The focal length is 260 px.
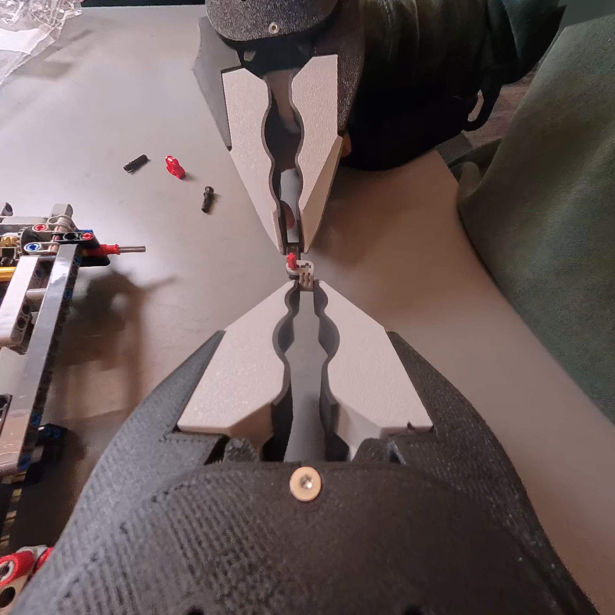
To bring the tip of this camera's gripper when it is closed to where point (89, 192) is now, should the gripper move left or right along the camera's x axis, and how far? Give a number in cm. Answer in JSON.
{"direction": "left", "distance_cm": 18.8}

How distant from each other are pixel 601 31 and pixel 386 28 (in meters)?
0.149

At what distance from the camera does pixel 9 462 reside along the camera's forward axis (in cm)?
9.6

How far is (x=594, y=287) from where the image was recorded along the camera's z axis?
0.146 meters

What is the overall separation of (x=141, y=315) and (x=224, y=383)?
0.437 feet

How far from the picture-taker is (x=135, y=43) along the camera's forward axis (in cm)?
34.4

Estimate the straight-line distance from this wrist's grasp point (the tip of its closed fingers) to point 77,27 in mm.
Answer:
533

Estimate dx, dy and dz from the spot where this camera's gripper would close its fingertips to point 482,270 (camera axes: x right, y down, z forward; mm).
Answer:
(137, -14, 49)

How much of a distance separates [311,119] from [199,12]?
0.468 m

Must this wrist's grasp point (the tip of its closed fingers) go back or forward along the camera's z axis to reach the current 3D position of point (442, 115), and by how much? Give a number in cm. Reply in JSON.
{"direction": "forward", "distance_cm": 11.6}

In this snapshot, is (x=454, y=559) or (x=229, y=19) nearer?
(x=454, y=559)

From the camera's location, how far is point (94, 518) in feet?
0.159

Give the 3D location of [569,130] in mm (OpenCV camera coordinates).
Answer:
(161, -109, 159)

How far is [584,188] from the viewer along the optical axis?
0.148m

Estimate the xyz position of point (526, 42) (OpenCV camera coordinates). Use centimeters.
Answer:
(21.4, -25.8, 25.2)

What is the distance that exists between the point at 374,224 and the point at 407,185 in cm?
6.3

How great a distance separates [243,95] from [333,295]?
0.124 metres

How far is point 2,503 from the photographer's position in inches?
3.87

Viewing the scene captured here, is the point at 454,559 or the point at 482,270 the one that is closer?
the point at 454,559

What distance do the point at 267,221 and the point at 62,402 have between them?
158 millimetres

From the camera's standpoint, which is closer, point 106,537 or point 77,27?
point 106,537

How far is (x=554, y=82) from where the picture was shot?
170 millimetres

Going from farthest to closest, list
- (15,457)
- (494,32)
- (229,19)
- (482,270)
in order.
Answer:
(494,32), (482,270), (229,19), (15,457)

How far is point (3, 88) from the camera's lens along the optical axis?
0.938 feet

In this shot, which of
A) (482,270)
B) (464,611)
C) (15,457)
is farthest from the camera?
(482,270)

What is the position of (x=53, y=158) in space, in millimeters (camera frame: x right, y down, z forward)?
(-236, -139, 240)

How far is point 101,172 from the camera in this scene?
0.234 meters
